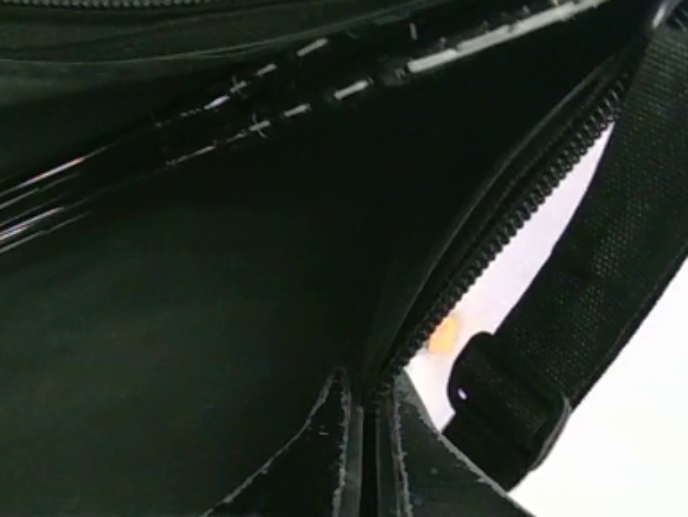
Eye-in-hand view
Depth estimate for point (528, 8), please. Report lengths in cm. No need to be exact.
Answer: 14 centimetres
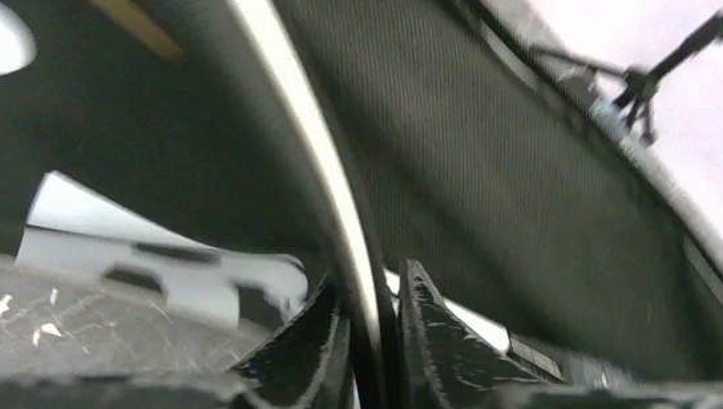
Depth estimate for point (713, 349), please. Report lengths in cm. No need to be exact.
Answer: 45 centimetres
